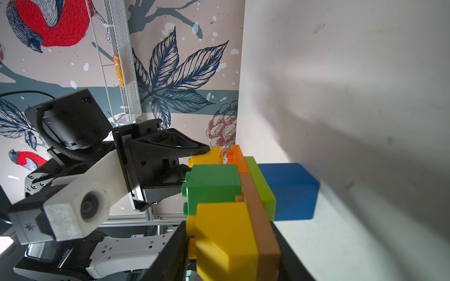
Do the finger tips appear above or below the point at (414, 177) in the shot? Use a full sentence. In the shot, the finger tips are below the point at (414, 177).
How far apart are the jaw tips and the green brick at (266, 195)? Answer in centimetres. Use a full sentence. Distance from the claw tips to the green brick at (266, 195) is estimated at 3.1 cm.
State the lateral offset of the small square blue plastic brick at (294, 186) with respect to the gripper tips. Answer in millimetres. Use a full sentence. Measured left/right from the fingertips, the small square blue plastic brick at (294, 186) sits 48 mm to the right.
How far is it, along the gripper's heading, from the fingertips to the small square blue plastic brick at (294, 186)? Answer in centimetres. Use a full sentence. Along the tool axis, the small square blue plastic brick at (294, 186) sits beyond the tool tip by 2.3 cm.
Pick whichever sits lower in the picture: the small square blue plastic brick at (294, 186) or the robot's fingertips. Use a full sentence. The robot's fingertips are lower in the picture.
